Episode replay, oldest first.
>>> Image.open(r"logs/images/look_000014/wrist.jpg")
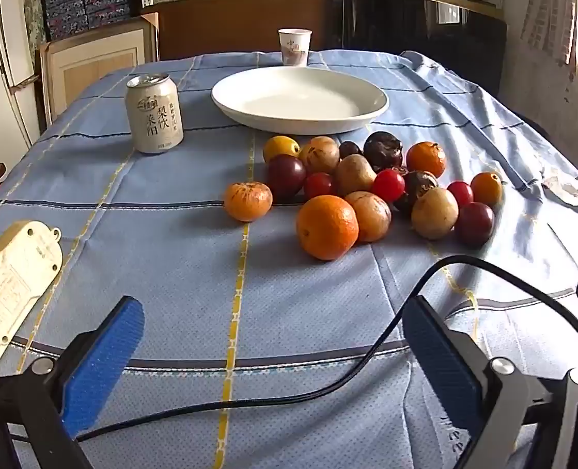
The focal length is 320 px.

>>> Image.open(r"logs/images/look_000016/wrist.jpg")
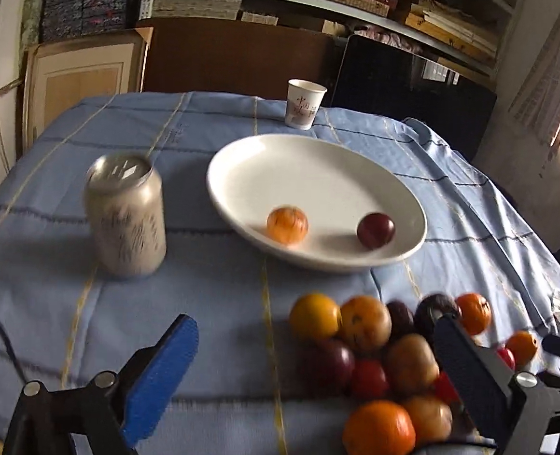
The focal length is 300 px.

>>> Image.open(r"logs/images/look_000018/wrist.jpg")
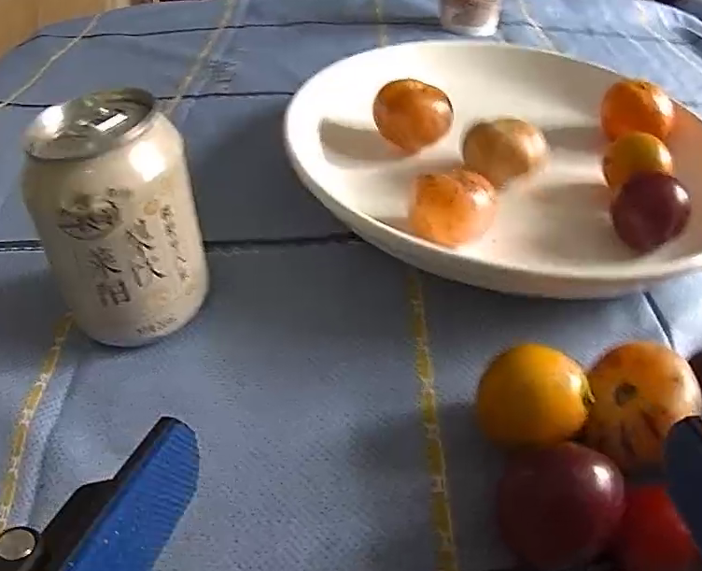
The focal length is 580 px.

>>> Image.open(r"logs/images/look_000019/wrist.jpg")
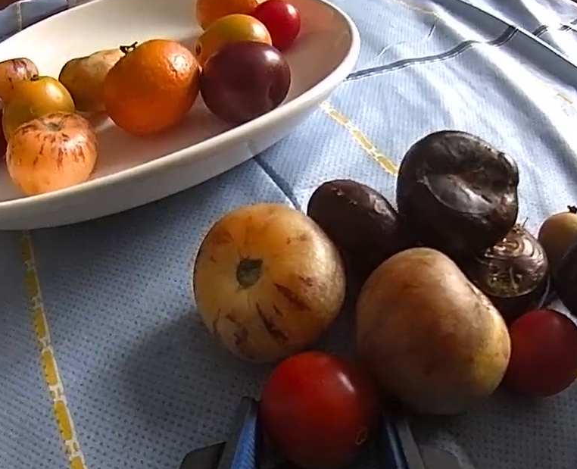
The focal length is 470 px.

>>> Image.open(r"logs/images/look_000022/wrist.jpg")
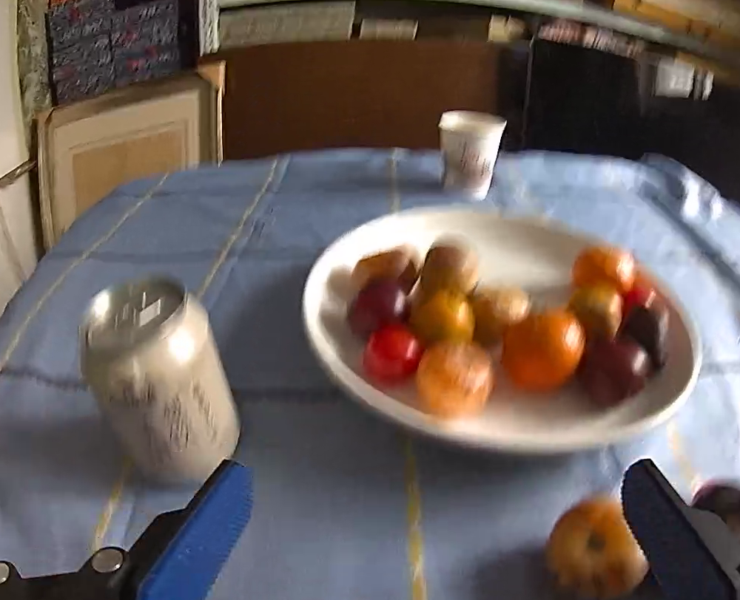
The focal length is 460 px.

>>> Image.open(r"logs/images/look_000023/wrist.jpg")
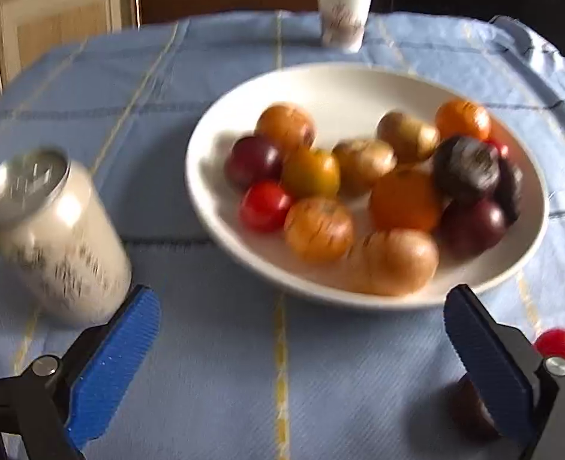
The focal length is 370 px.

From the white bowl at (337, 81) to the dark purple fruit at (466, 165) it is 183 mm.
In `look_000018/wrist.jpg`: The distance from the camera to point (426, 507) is 177 mm.
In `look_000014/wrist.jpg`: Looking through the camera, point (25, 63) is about 983 mm away.
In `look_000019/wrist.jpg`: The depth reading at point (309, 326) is 122 mm.
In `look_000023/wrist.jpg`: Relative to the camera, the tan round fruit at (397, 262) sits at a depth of 167 mm.
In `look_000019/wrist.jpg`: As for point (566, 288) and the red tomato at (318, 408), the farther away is point (566, 288).
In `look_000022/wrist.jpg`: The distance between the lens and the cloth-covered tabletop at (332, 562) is 175 mm.
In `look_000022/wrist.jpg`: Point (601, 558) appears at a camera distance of 138 mm.
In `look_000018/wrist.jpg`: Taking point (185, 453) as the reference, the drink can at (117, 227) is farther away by 75 mm.
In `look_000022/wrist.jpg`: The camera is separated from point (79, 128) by 1126 mm.
